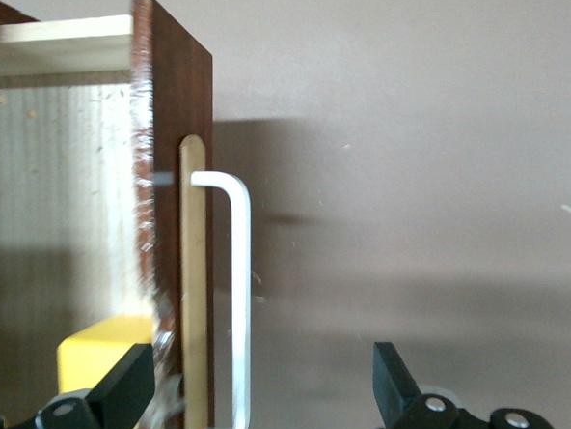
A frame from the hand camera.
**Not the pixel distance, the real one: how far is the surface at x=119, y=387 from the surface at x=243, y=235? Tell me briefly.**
Best guess: 8.8 centimeters.

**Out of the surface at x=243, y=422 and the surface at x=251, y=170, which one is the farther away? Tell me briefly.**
Farther: the surface at x=251, y=170

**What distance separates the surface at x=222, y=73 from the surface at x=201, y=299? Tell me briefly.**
My estimate is 24.1 centimeters.

